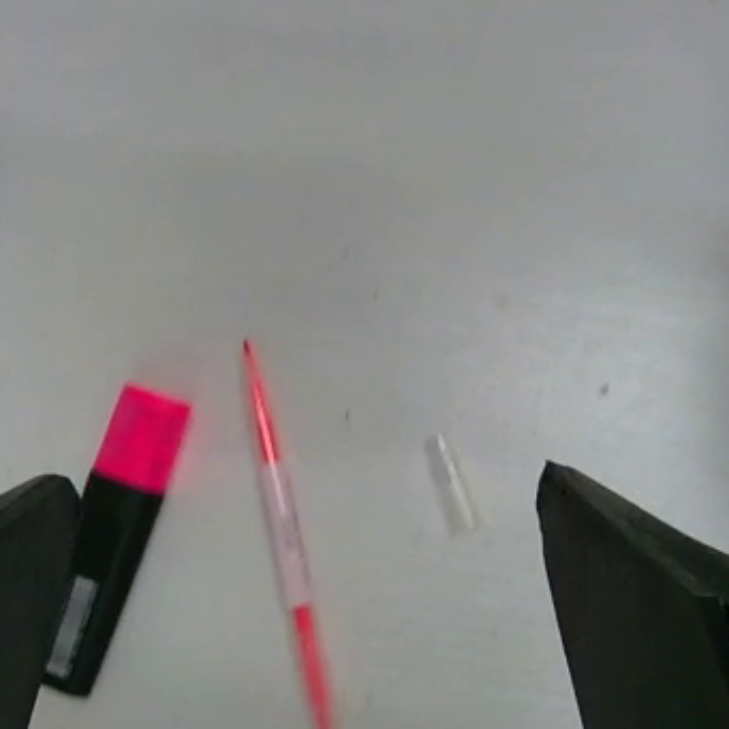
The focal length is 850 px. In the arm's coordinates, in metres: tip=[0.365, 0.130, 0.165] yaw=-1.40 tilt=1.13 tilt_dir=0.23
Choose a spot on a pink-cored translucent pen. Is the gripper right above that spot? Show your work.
Pink-cored translucent pen: at (291, 556)
Going straight down, the gripper lands at: (375, 539)
Error right in the image ~ -0.028 m
Error up in the image ~ -0.005 m
Image right, in the arm's axes = (cos(yaw), sin(yaw)) = (cos(-1.40), sin(-1.40)) = (0.170, -0.985)
Image up, in the arm's axes = (-sin(yaw), cos(yaw)) = (0.985, 0.170)
Move = error right * image right + error up * image up = -0.028 * (0.170, -0.985) + (-0.005) * (0.985, 0.170) = (-0.010, 0.027) m
Target = tip + move = (0.365, 0.130) + (-0.010, 0.027) = (0.355, 0.157) m
Length of the move = sqrt((-0.010)**2 + 0.027**2) = 0.029 m
Lined up (within 0.02 m)? 0.029 >= 0.02, so no
